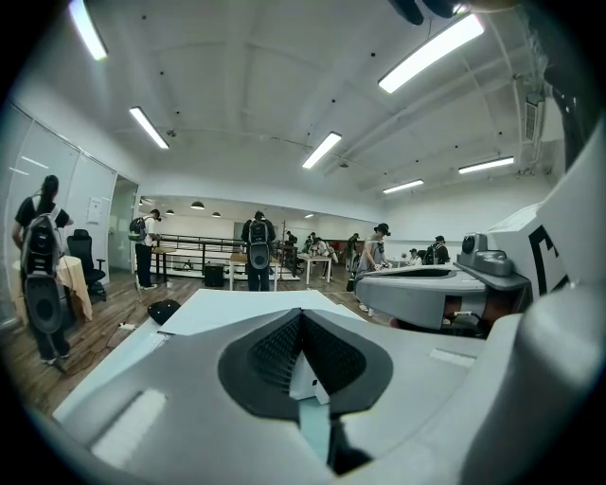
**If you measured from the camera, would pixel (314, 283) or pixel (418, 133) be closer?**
pixel (418, 133)

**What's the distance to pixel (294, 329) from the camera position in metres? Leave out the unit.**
0.10

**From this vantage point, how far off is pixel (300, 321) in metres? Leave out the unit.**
0.10

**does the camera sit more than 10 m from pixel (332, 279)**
No.

